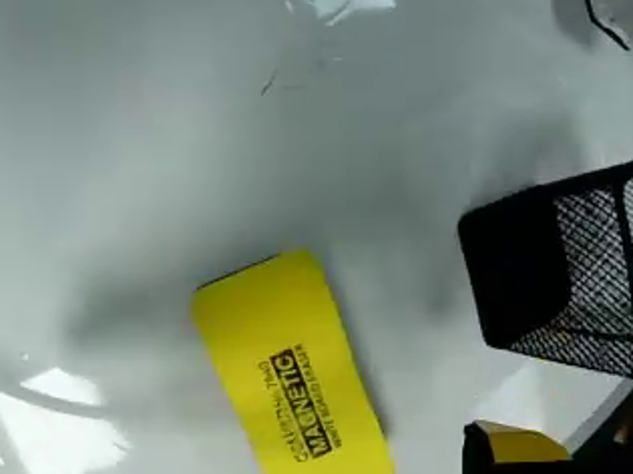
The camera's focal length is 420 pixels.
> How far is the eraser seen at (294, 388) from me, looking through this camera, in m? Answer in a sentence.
The eraser seen at (294, 388) is at a depth of 0.150 m.
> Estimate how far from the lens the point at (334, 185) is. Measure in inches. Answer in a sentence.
From the viewpoint of this photo, the point at (334, 185) is 7.3 in away.
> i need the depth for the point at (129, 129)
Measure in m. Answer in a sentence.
Measured from the camera, the point at (129, 129) is 0.160 m away.
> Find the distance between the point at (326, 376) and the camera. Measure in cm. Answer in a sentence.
Seen from the camera, the point at (326, 376) lies at a depth of 15.4 cm.
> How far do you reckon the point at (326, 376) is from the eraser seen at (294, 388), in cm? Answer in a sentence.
The segment joining the point at (326, 376) and the eraser seen at (294, 388) has a length of 1.3 cm.
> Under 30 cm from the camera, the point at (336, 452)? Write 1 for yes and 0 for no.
1
